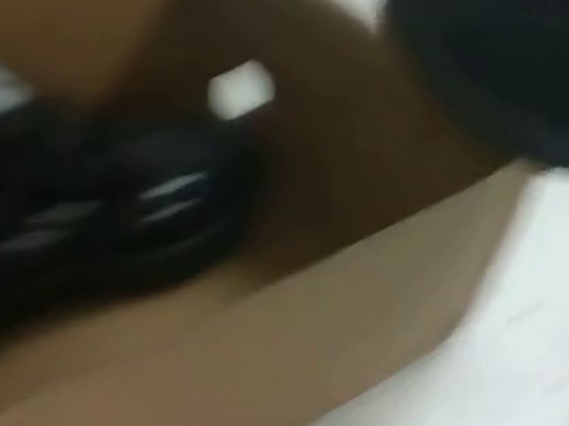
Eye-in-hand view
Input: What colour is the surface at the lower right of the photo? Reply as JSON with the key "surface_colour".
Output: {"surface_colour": "white"}
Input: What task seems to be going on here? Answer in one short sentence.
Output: The gripper seems to be reaching into or moving over an open box.
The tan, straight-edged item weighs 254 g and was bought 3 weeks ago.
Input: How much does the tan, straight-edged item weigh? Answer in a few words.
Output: 254 g
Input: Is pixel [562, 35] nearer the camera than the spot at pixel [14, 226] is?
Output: Yes.
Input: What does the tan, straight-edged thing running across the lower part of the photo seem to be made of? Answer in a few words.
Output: Probably cardboard
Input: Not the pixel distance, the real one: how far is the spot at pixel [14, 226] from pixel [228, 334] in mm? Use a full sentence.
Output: From the spot at pixel [14, 226] to pixel [228, 334] it is 120 mm.
